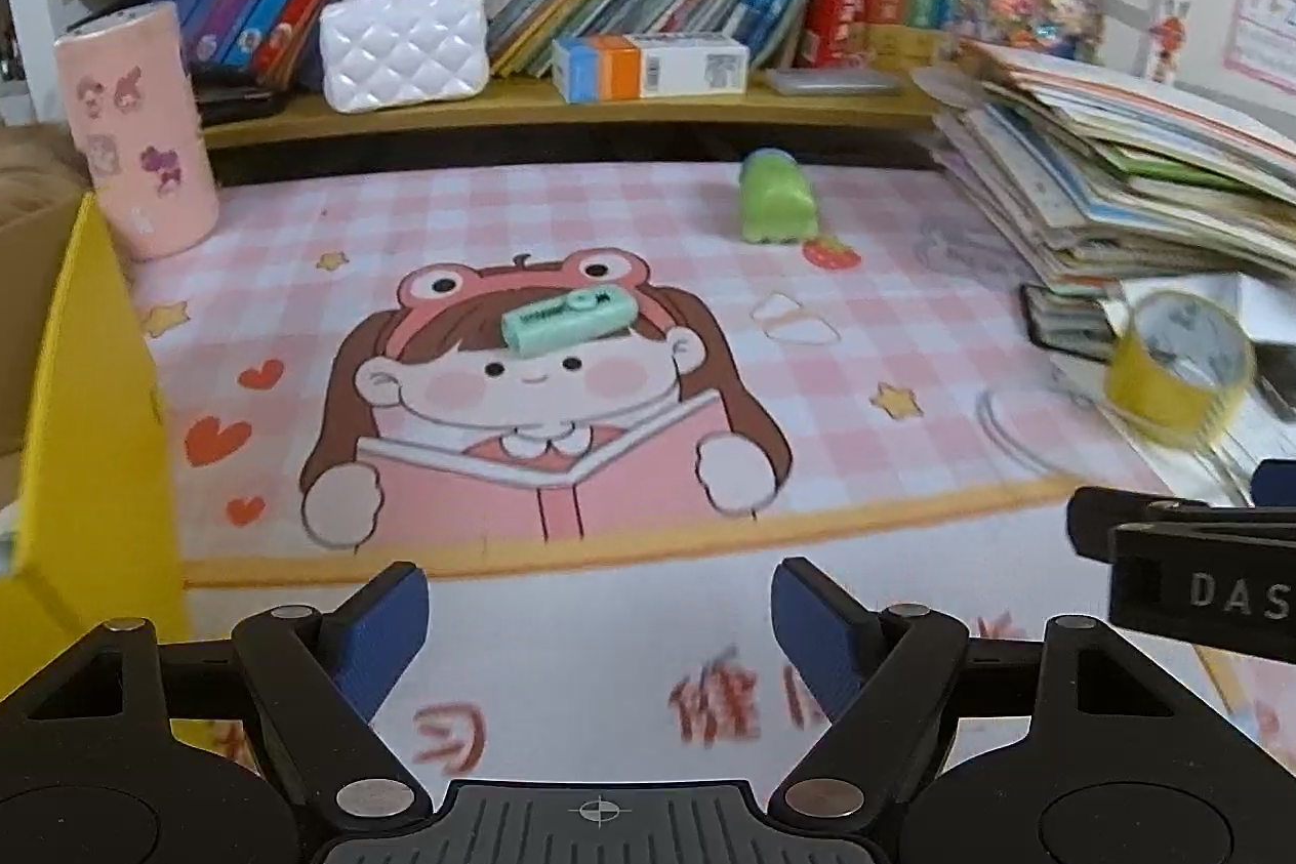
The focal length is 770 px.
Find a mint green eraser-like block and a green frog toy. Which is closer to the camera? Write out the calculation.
Mint green eraser-like block: at (566, 316), depth: about 36.9 cm
Green frog toy: at (776, 201), depth: about 44.3 cm
Comparison: 36.9 < 44.3
Closer: mint green eraser-like block
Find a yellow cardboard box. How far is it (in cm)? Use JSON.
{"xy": [87, 462], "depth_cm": 18.2}
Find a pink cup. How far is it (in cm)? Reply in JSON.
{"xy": [138, 129], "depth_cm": 39.1}
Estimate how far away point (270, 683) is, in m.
0.08
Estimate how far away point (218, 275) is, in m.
0.43
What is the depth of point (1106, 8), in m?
0.54
